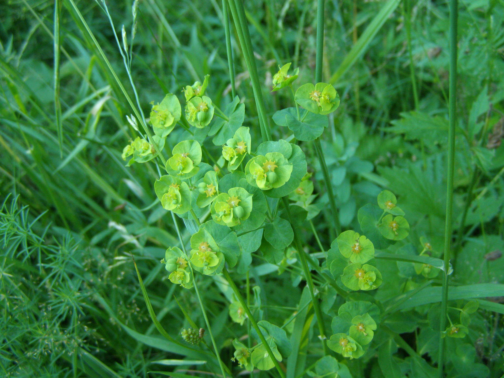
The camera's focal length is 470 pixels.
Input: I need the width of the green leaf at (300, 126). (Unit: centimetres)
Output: 1.2 cm
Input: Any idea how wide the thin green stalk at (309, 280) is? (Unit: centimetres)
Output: 0.2 cm
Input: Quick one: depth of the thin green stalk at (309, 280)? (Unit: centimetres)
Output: 20.3 cm
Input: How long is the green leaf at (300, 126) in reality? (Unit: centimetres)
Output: 2.2 cm
